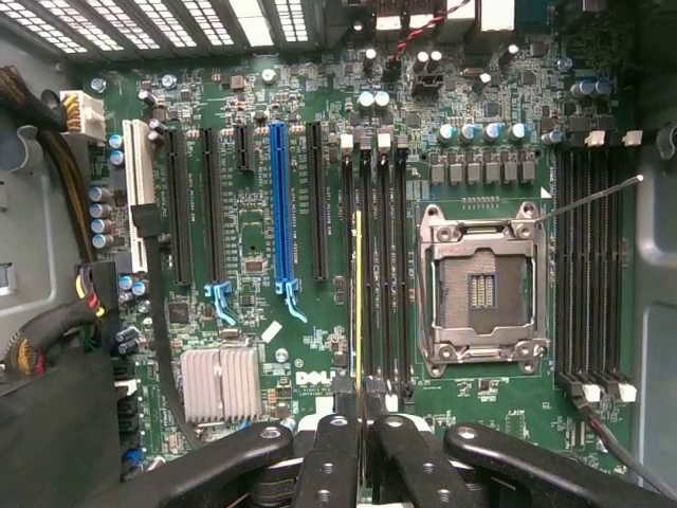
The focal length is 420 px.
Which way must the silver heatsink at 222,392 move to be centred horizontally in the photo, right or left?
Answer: right
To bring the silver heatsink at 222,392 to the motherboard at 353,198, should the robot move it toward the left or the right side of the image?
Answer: right
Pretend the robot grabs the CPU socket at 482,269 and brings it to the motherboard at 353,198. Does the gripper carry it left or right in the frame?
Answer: left
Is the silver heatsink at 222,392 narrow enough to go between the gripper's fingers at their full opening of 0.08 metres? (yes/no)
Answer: yes
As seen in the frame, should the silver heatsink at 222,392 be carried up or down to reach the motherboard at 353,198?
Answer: up
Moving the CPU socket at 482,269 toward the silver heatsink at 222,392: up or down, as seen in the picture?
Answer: down
